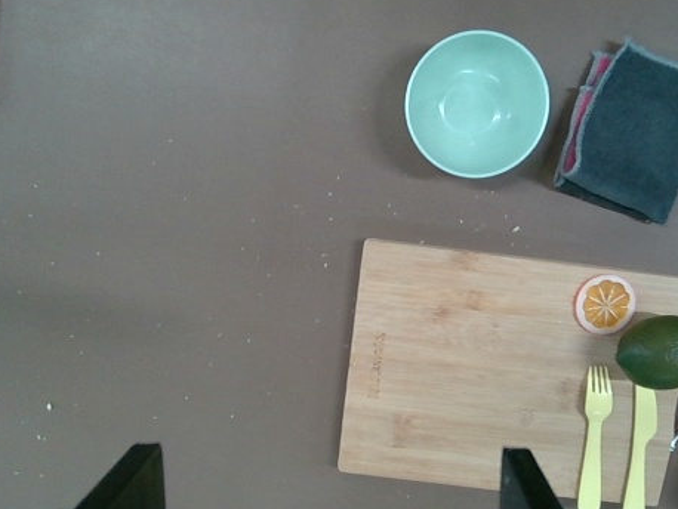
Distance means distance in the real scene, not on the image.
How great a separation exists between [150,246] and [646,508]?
567mm

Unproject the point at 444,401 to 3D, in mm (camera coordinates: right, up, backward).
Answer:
(104, -144, -553)

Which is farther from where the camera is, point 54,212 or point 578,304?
point 54,212

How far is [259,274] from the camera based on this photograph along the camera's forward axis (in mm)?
560

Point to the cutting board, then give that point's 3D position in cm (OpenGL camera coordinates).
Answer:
[490,361], at (14.6, -10.3, -54.3)

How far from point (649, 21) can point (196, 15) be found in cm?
40.8

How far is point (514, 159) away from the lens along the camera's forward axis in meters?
0.47

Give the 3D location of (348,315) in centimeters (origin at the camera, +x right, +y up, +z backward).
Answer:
(1.0, -6.0, -56.0)

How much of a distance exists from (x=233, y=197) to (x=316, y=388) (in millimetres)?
205

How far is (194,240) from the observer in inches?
22.02

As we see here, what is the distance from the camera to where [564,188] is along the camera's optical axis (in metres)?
0.52

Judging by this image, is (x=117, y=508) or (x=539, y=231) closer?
(x=117, y=508)

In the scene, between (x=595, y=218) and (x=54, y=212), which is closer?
(x=595, y=218)

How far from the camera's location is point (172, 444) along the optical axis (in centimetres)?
59.8

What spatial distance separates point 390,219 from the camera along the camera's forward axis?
541 millimetres

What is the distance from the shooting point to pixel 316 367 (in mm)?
572

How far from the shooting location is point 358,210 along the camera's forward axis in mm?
542

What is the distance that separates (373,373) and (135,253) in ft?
0.85
